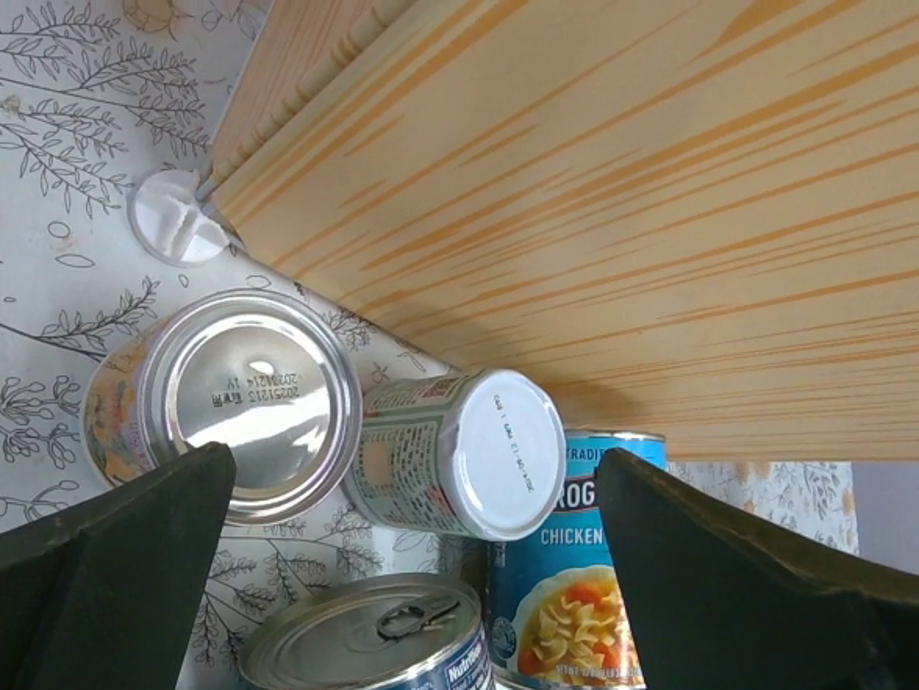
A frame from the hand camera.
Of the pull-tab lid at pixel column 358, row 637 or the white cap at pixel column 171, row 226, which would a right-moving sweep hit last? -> The pull-tab lid
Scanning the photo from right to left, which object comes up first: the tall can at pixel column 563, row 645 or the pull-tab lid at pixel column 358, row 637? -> The tall can
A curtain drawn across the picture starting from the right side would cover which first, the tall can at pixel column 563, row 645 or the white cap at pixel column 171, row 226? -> The tall can
